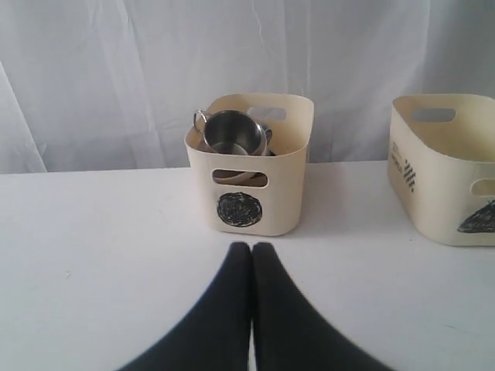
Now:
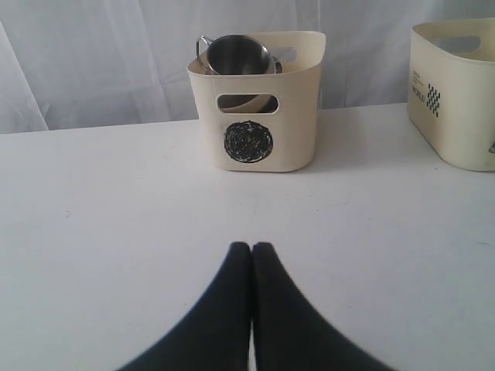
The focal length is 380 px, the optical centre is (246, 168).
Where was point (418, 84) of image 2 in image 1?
[397, 155]
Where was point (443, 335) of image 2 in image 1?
out of view
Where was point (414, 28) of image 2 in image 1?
[394, 101]
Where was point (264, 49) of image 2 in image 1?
[258, 127]
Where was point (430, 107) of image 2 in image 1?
[406, 180]
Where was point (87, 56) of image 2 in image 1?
[86, 102]
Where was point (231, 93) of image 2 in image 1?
[225, 168]
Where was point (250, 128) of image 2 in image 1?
[241, 198]
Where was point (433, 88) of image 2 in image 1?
[409, 165]
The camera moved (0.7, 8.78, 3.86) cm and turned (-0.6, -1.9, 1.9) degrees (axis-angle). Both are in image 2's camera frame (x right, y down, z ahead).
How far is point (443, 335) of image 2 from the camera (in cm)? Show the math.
Match in image 1: out of view, so can't triangulate
Estimated depth ≈ 29.3 cm
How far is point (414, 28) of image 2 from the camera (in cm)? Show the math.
Match in image 1: (394, 101)
Lens distortion: small
With the camera's turn undone = (394, 101) rotated by (0.6, 1.9, -1.9) degrees = (407, 91)
Disparity in y = 91 - 28 = 63 px
Pixels from centre = 91 - 168 = -77 px
Depth = (focal length × move down - pixels from centre × move ahead) / disparity = (380 × 8.78 - (-77) × 3.86) / 63 = (3336.4 - (-297.22)) / 63 = 3633.62 / 63 = 57.7 cm
